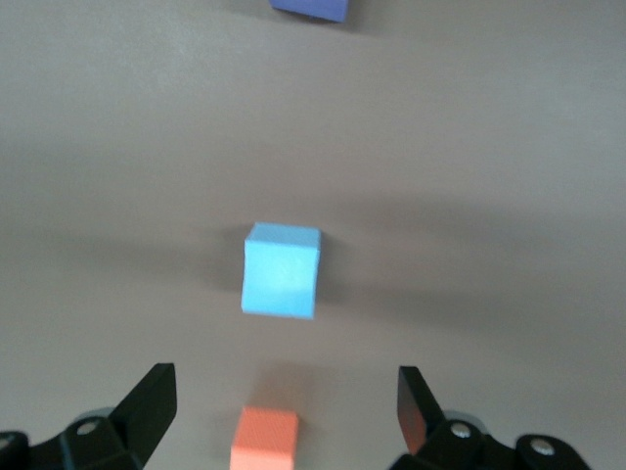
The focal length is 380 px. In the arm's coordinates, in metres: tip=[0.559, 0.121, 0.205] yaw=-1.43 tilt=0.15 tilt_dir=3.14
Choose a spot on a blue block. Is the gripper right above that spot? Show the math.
Blue block: at (282, 271)
Where the gripper would land: (303, 263)
Gap right in the image ≈ -0.017 m
Gap up in the image ≈ -0.007 m
Image right, in the arm's axes = (cos(yaw), sin(yaw)) = (cos(-1.43), sin(-1.43)) = (0.140, -0.990)
Image up, in the arm's axes = (-sin(yaw), cos(yaw)) = (0.990, 0.140)
Move = gap right × image right + gap up × image up = -0.017 × (0.140, -0.990) + (-0.007) × (0.990, 0.140) = (-0.009, 0.016) m
New position = tip + move = (0.559, 0.121) + (-0.009, 0.016) = (0.550, 0.137) m
Distance to move = √((-0.009)² + 0.016²) = 0.018 m
Lined up (within 0.02 m)? 0.018 < 0.02, so yes
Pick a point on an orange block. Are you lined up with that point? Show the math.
Orange block: at (265, 442)
Where the gripper would land: (303, 263)
Gap right in the image ≈ -0.044 m
Gap up in the image ≈ -0.197 m
Image right, in the arm's axes = (cos(yaw), sin(yaw)) = (cos(-1.43), sin(-1.43)) = (0.140, -0.990)
Image up, in the arm's axes = (-sin(yaw), cos(yaw)) = (0.990, 0.140)
Move = gap right × image right + gap up × image up = -0.044 × (0.140, -0.990) + (-0.197) × (0.990, 0.140) = (-0.201, 0.016) m
New position = tip + move = (0.559, 0.121) + (-0.201, 0.016) = (0.358, 0.137) m
Distance to move = √((-0.201)² + 0.016²) = 0.202 m
Lined up (within 0.02 m)? 0.202 ≥ 0.02, so no
